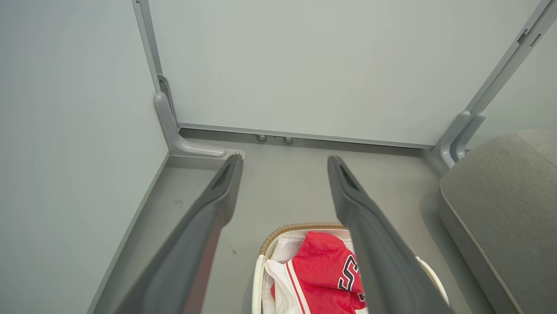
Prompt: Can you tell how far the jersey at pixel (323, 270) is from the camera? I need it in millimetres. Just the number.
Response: 359

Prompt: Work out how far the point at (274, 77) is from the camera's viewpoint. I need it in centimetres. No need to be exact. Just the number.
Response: 59

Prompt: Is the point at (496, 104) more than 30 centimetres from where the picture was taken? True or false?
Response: true

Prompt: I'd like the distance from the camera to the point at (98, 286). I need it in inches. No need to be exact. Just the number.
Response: 13

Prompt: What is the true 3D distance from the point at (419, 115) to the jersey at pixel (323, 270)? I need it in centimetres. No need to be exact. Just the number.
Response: 60

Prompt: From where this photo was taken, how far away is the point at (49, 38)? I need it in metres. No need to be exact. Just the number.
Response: 0.22

